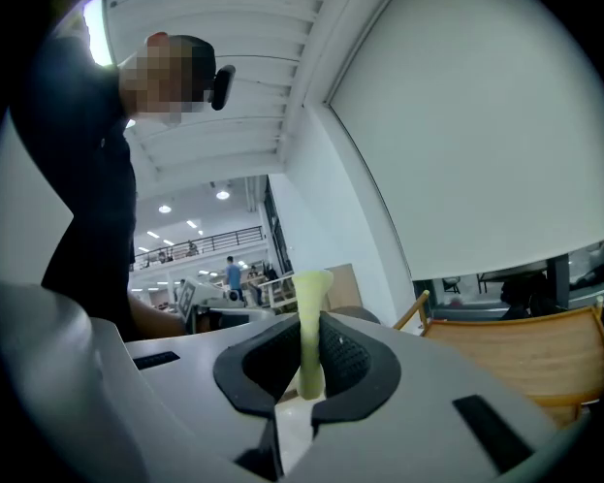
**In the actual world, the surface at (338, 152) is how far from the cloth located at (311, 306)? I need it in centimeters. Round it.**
~117 cm

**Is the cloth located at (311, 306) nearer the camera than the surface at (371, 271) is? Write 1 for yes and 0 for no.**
1

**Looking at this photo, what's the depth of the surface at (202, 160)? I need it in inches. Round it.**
70 in.

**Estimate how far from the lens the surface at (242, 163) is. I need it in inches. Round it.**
The surface at (242, 163) sits about 76 in away.

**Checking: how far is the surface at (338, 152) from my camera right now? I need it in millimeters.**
987 mm or so.

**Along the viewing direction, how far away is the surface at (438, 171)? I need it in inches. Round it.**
Close to 21 in.

